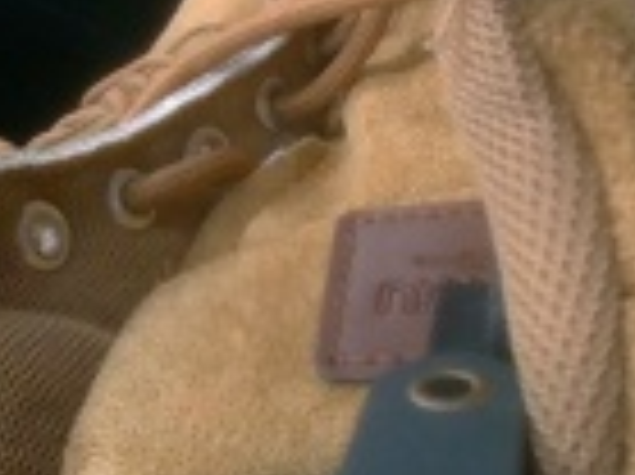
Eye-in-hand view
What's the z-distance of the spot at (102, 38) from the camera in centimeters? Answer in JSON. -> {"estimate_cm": 160.7}
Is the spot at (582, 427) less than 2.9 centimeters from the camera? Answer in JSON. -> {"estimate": false}
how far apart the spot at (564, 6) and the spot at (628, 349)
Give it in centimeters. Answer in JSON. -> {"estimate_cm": 2.7}
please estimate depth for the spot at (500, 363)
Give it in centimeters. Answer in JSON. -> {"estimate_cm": 7.7}
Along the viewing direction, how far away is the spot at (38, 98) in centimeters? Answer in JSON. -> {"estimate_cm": 163.2}
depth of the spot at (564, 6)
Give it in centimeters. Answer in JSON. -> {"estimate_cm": 7.6}
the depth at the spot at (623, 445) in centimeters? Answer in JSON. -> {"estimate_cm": 6.7}
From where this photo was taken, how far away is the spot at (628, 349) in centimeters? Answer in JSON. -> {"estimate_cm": 6.9}
